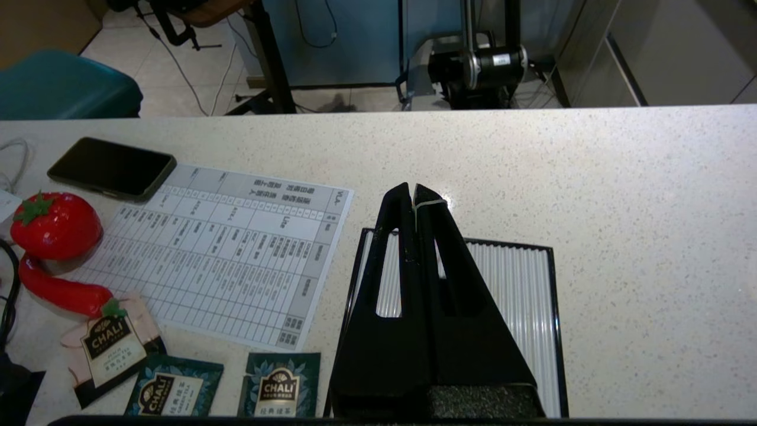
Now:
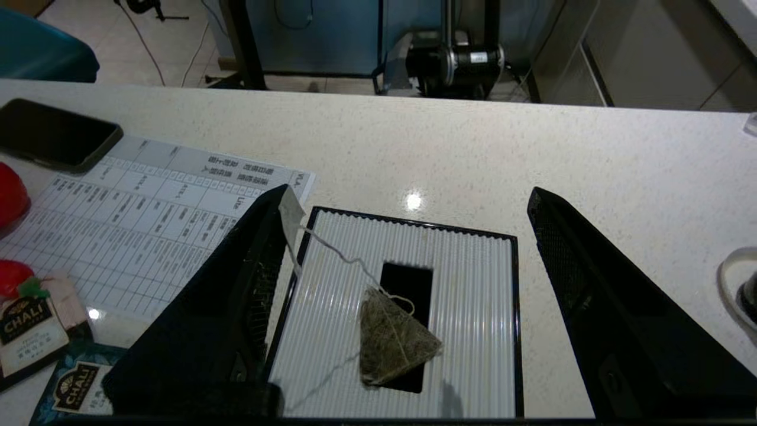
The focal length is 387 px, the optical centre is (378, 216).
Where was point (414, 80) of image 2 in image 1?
[437, 86]
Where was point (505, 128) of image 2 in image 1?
[533, 136]
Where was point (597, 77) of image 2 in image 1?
[625, 70]
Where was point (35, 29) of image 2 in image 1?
[85, 67]
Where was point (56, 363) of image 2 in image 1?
[137, 374]
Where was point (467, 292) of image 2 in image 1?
[509, 301]
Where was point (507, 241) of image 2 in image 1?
[544, 252]
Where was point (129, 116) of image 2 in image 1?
[181, 146]
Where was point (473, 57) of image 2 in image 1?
[495, 59]
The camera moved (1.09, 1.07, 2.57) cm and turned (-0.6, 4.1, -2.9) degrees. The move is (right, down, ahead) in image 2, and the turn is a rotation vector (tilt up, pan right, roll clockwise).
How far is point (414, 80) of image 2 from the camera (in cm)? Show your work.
In image 1: (437, 86)
Lens distortion: small
Corrected for the turn = (437, 86) rotated by (0.6, -4.1, 2.9) degrees = (416, 85)
Parallax in y = 85 - 80 = 5 px, too small to triangulate
Depth ≈ 145.8 cm
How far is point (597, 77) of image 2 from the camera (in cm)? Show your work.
In image 1: (625, 70)
Lens distortion: small
Corrected for the turn = (625, 70) rotated by (0.6, -4.1, 2.9) degrees = (595, 83)
Parallax in y = 83 - 77 = 6 px, too small to triangulate
Depth ≈ 121.1 cm
